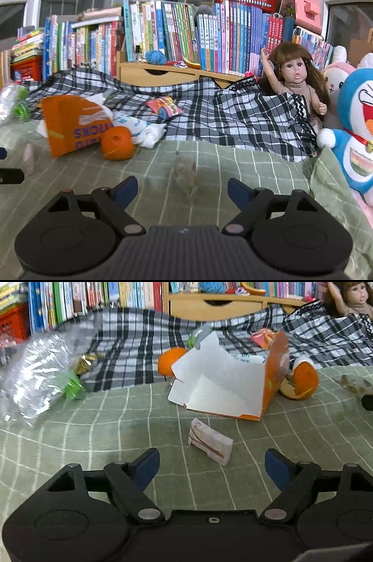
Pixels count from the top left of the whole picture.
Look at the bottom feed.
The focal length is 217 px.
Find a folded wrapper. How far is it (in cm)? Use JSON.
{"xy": [211, 444], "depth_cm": 18.2}
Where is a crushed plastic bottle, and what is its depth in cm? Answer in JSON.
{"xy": [33, 373], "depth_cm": 16.4}
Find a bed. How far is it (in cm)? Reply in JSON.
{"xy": [70, 437], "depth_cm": 18.0}
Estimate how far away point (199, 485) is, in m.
0.165
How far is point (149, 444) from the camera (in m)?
0.193
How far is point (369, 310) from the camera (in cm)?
43.5
